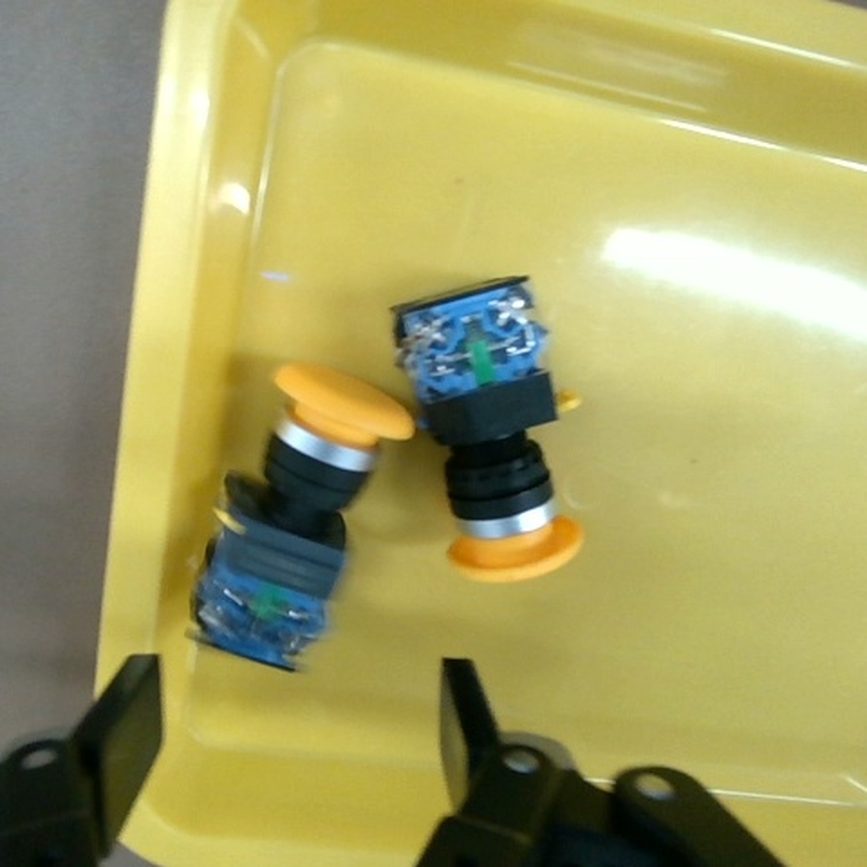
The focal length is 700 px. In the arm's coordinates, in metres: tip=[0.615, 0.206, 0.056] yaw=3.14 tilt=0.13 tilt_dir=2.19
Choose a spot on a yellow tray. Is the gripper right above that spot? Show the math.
Yellow tray: at (698, 172)
Spot straight below the gripper: (302, 630)
Offset right in the image ≈ 0.117 m
Offset up in the image ≈ 0.123 m
Image right, in the arm's axes = (cos(yaw), sin(yaw)) = (cos(3.14), sin(3.14)) = (-1.000, 0.002)
Image up, in the arm's axes = (-sin(yaw), cos(yaw)) = (-0.002, -1.000)
Move = offset right * image right + offset up * image up = 0.117 * (-1.000, 0.002) + 0.123 * (-0.002, -1.000) = (-0.117, -0.123) m
Goal = tip + move = (0.615, 0.206) + (-0.117, -0.123) = (0.498, 0.083) m
Length of the move = sqrt((-0.117)^2 + (-0.123)^2) = 0.170 m
Lined up (within 0.02 m)? 0.170 >= 0.02, so no
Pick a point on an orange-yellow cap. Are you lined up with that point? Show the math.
Orange-yellow cap: at (340, 407)
Spot straight below the gripper: (302, 630)
Offset right in the image ≈ 0.011 m
Offset up in the image ≈ 0.062 m
Image right, in the arm's axes = (cos(yaw), sin(yaw)) = (cos(3.14), sin(3.14)) = (-1.000, 0.002)
Image up, in the arm's axes = (-sin(yaw), cos(yaw)) = (-0.002, -1.000)
Move = offset right * image right + offset up * image up = 0.011 * (-1.000, 0.002) + 0.062 * (-0.002, -1.000) = (-0.011, -0.062) m
Goal = tip + move = (0.615, 0.206) + (-0.011, -0.062) = (0.604, 0.144) m
Length of the move = sqrt((-0.011)^2 + (-0.062)^2) = 0.063 m
Lined up (within 0.02 m)? 0.063 >= 0.02, so no
